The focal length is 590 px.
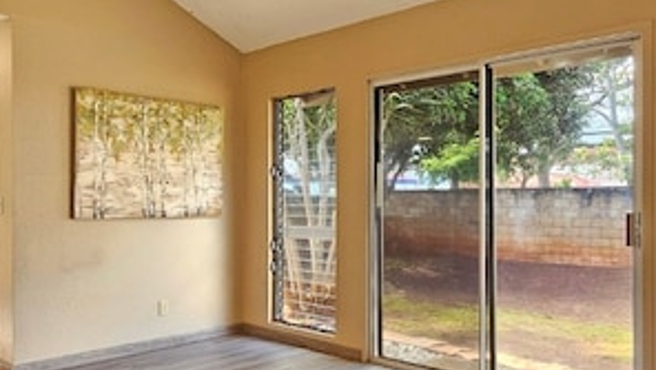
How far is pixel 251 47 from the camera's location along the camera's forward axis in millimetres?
5346

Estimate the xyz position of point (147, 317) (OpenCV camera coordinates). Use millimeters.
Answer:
(-1450, 1075, 4761)

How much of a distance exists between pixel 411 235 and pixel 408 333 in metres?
0.73

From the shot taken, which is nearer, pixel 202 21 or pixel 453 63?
pixel 453 63

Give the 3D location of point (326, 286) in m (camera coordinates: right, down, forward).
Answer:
(0.00, 0.85, 4.84)

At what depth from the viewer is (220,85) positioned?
535 centimetres

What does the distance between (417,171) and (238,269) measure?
6.83 feet

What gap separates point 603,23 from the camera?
3239 millimetres

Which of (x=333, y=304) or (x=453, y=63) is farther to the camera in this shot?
(x=333, y=304)

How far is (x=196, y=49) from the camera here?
5.16 meters

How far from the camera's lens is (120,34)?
4674 mm

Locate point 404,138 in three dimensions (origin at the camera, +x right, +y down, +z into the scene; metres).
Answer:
(0.57, -0.34, 4.35)

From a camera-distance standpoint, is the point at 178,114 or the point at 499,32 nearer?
the point at 499,32

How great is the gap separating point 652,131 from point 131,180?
3651mm

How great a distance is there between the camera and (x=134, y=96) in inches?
186

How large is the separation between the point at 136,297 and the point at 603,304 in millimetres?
3408

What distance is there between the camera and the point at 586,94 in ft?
11.2

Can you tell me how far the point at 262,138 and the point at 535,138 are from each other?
8.22 feet

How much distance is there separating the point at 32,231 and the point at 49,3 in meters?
1.63

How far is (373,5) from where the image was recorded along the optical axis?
4303 mm

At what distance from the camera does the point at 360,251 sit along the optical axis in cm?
451
